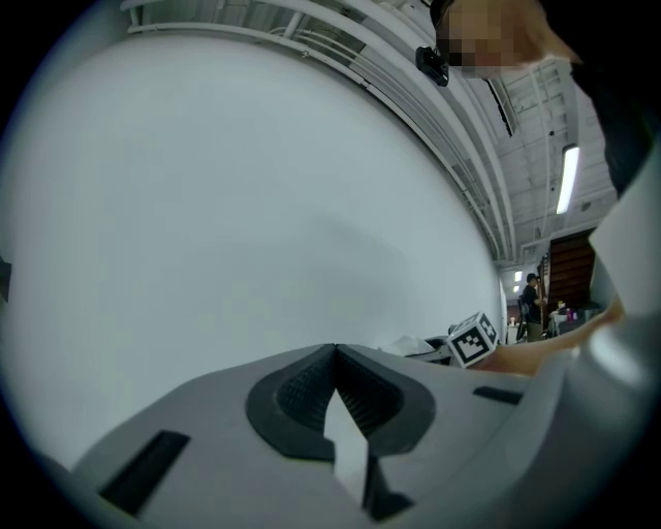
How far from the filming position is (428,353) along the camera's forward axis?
10.35 inches

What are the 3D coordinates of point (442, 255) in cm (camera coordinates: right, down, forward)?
(56.1, -4.0, 68.7)

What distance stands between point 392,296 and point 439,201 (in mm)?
852

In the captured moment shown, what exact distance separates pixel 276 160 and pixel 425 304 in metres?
0.647

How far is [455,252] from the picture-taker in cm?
83.4

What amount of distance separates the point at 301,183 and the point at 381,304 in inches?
14.38

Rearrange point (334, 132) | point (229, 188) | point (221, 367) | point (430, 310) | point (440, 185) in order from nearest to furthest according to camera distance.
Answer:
point (221, 367) < point (229, 188) < point (334, 132) < point (430, 310) < point (440, 185)

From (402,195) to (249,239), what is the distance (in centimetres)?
60.0

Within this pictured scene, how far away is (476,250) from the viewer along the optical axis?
4.253 feet

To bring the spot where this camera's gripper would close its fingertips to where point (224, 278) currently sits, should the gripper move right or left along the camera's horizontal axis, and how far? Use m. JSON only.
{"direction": "left", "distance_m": 0.184}

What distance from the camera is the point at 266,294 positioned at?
259 millimetres

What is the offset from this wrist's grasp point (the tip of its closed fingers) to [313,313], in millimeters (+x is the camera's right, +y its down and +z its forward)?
(-42, 44, 185)

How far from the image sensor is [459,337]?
0.723 ft

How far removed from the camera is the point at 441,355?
0.787 ft

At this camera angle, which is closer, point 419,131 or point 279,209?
point 279,209

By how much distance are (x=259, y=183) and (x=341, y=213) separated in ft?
0.670

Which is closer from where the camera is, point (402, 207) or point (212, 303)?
point (212, 303)

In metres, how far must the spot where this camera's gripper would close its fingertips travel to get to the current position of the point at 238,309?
0.201

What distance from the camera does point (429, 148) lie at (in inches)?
42.76

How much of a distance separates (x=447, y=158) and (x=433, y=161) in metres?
0.200

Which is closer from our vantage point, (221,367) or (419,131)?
(221,367)

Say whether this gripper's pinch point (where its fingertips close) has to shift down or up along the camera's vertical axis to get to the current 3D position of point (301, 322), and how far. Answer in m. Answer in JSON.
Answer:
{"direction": "down", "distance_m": 0.058}

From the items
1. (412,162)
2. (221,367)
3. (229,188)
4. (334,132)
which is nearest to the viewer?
(221,367)

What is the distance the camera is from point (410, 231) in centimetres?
55.3

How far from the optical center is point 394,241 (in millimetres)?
479

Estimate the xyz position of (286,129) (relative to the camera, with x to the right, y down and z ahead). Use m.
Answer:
(-0.128, -0.385, 0.357)

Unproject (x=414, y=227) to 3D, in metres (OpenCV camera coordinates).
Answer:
(0.338, -0.145, 0.579)
